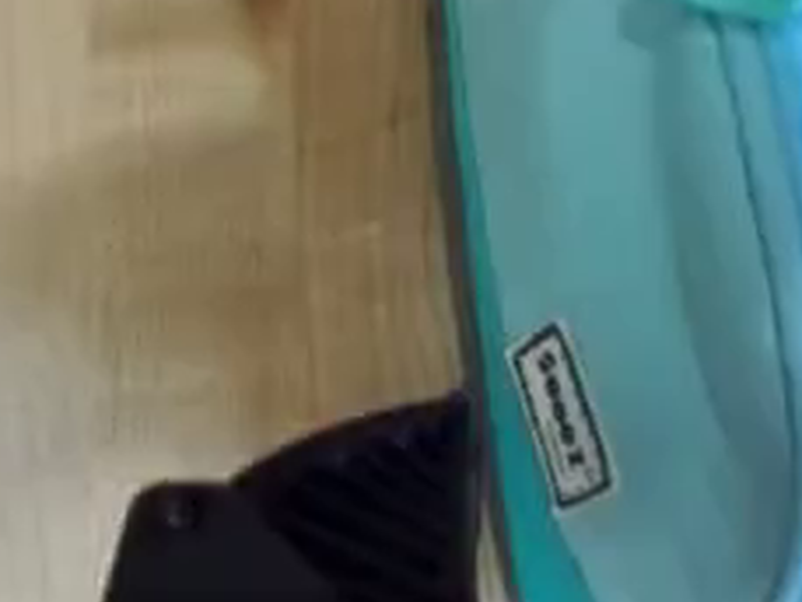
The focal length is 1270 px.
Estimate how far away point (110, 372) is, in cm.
27.3
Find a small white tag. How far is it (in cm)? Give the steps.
Position in the image: (562, 418)
Endpoints: (535, 333), (588, 500)
Apparent size = √((588 − 535)² + (500 − 333)²) = 175 px
Physical size ≈ 3.3 cm
Distance = focal length × physical size ÷ apparent size = 1270 × 3.3 ÷ 175 = 23.9 cm
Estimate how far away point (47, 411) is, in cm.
26.9
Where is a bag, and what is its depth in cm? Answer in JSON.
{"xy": [663, 218], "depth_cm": 21.7}
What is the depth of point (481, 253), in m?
0.273
